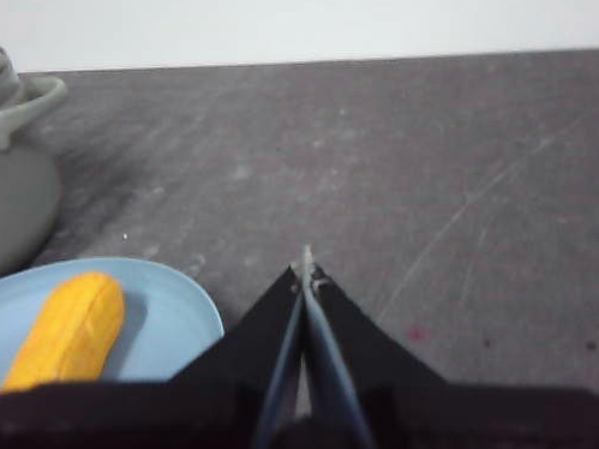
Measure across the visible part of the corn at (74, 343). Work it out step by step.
True size ~ 4.1 cm
Endpoints: (33, 323), (105, 359)
Size in pixels = sqrt((105 - 33)**2 + (359 - 323)**2) = 80 px
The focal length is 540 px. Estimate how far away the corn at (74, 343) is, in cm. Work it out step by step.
Depth = focal length * true size / size in pixels = 540 * 4.1 / 80 = 27.7 cm
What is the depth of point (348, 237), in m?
0.392
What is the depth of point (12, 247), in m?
0.358
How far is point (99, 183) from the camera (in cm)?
50.7
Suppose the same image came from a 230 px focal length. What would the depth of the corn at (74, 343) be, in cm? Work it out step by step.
Depth = focal length * true size / size in pixels = 230 * 4.1 / 80 = 11.8 cm
